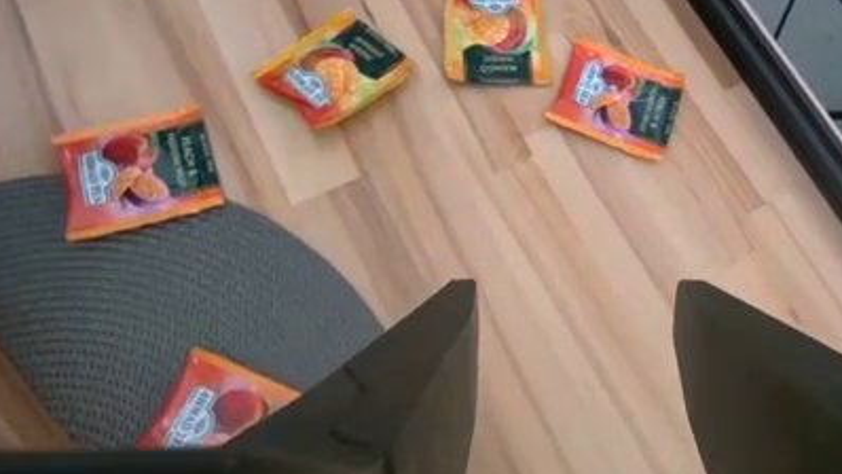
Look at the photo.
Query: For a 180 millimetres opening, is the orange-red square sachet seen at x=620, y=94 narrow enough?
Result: yep
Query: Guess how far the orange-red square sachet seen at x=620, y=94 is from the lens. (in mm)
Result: 430 millimetres
